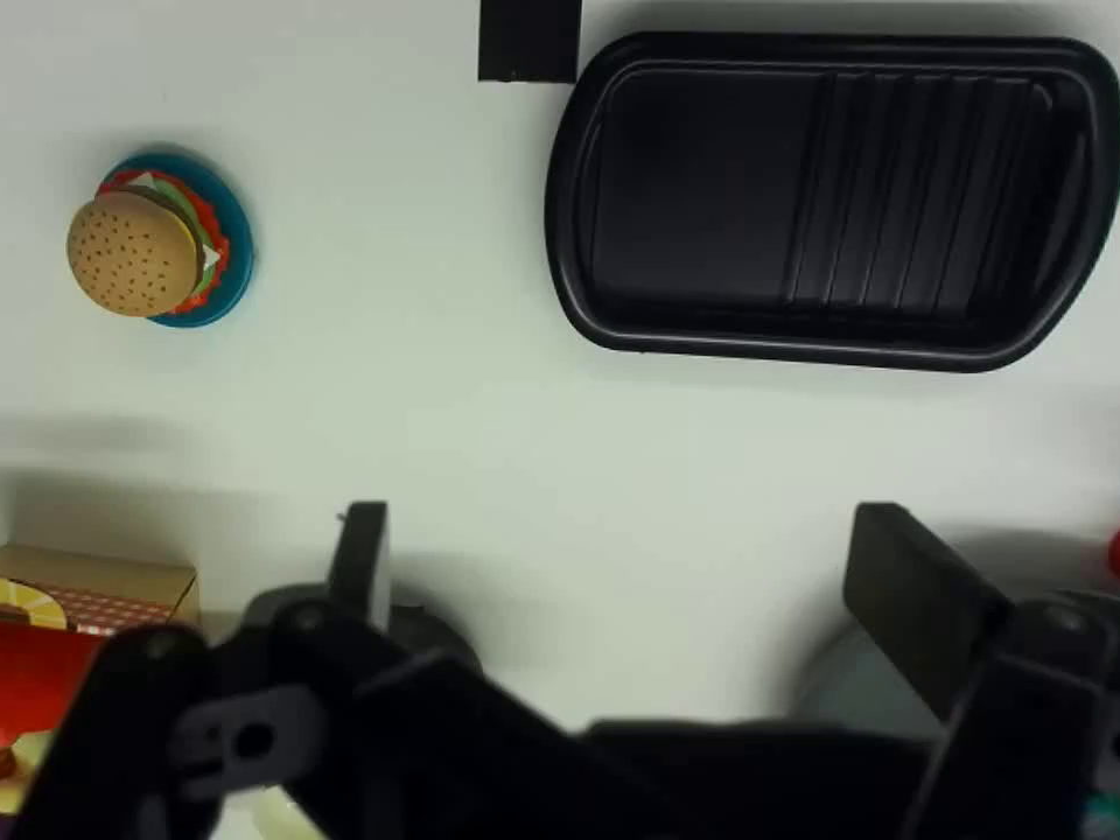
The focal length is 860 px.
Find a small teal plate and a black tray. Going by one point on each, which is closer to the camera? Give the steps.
Small teal plate: at (236, 263), depth ≈ 49.0 cm
Black tray: at (691, 198), depth ≈ 44.3 cm
Depths: 44.3 < 49.0
Closer to the camera: black tray
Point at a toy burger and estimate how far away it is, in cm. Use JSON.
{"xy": [137, 250], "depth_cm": 44.0}
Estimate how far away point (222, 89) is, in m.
0.46
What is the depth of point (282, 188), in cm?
48.0
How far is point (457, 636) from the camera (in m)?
0.56
